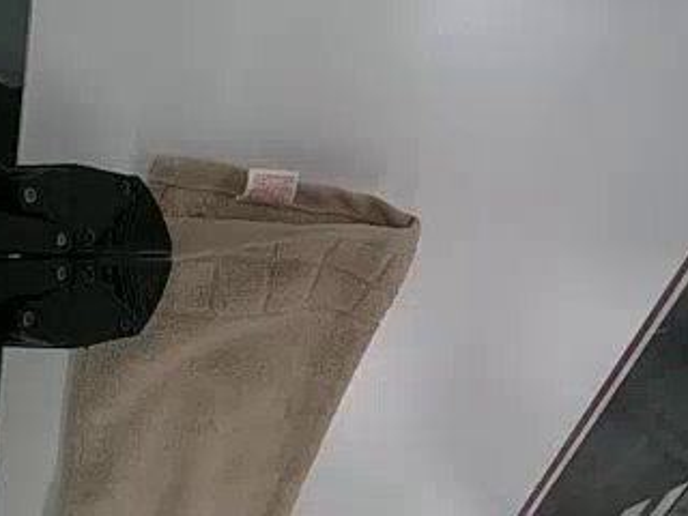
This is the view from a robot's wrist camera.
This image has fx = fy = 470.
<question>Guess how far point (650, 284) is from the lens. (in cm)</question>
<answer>49.9</answer>
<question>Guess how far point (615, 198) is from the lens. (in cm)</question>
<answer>39.0</answer>
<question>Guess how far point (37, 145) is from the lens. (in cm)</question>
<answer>17.7</answer>
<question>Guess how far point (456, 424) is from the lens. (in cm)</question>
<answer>44.5</answer>
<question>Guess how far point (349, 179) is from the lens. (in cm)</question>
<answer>25.6</answer>
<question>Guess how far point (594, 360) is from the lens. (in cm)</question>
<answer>52.5</answer>
